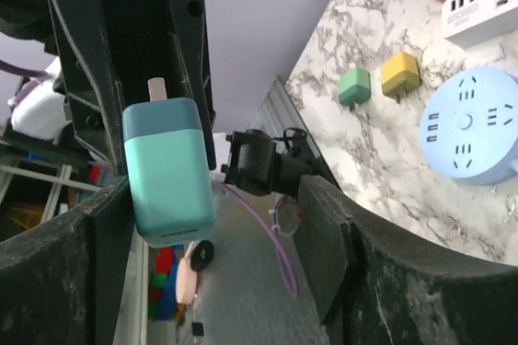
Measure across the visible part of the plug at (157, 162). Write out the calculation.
Physical size ≈ 2.6 cm
Endpoints: (127, 167), (206, 155)
Size in the image = √((206 − 127)² + (167 − 155)²) = 80 px
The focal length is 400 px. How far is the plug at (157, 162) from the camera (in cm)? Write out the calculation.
Depth = focal length × physical size / size in the image = 400 × 2.6 / 80 = 13.0 cm
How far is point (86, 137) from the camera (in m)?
0.205
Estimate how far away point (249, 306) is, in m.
0.715
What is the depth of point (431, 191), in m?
0.421
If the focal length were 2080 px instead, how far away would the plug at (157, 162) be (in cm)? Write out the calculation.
Depth = focal length × physical size / size in the image = 2080 × 2.6 / 80 = 67.6 cm
